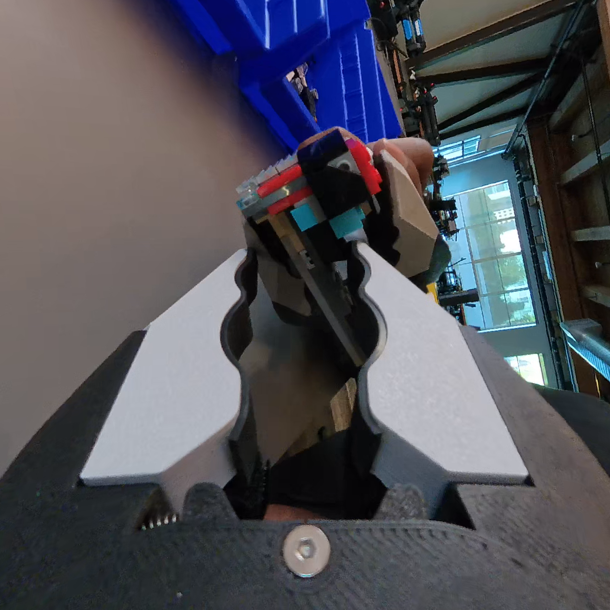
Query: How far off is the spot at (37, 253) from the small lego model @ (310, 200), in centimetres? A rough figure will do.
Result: 13 centimetres
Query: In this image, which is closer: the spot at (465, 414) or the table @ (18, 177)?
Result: the spot at (465, 414)
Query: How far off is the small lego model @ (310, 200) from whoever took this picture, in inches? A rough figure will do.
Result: 5 inches
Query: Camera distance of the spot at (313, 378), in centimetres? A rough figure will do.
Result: 43 centimetres
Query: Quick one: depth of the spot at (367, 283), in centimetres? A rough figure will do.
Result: 11 centimetres
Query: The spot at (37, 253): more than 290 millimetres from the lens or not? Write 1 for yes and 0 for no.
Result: 0
